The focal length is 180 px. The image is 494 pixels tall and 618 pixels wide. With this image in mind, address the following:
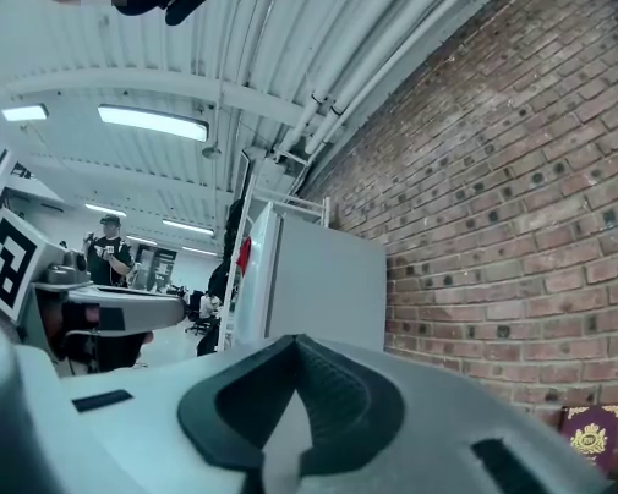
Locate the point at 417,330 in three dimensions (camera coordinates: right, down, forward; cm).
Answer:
(42.9, 32.6, 63.7)

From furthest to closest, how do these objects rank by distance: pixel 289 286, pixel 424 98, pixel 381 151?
pixel 381 151 → pixel 424 98 → pixel 289 286

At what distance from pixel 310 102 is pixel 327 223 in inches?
35.73

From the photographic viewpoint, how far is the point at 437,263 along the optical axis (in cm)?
63.0

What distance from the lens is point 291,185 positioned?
7.116 feet

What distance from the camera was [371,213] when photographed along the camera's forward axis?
41.15 inches

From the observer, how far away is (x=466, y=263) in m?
0.53

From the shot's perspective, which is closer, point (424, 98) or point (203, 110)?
point (424, 98)

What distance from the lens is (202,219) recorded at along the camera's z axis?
370.6 cm

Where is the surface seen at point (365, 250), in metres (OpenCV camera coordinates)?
(0.232, 0.013, 0.746)

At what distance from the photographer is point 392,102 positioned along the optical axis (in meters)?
0.98

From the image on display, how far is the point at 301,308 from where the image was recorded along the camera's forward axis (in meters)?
0.57

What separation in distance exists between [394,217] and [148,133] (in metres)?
2.88

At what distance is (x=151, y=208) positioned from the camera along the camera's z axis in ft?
10.76

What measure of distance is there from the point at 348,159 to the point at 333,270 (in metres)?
1.11

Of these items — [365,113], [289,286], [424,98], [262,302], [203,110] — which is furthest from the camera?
[203,110]

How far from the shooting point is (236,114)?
1.61 meters

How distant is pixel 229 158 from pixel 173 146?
80.7 cm

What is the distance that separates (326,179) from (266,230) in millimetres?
1338

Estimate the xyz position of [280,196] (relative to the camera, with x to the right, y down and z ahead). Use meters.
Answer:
(-0.195, -0.357, 1.253)

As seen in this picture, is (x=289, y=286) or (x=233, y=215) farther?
(x=233, y=215)

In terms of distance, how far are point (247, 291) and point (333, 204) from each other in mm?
1092

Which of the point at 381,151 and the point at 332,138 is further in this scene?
the point at 332,138
